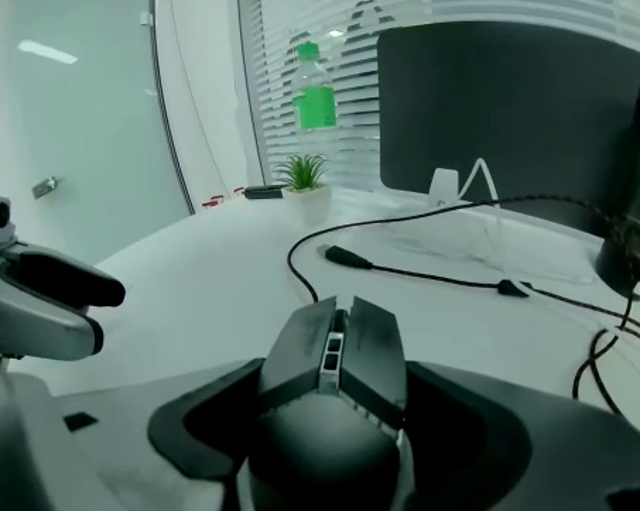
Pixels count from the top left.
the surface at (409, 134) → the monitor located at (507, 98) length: 134 mm
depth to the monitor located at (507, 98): 155 mm
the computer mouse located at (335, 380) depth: 85 mm
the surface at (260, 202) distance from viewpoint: 389 mm
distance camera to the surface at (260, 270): 200 mm
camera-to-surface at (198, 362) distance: 120 mm
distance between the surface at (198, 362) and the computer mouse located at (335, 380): 93 mm
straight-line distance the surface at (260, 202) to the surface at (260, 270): 227 mm
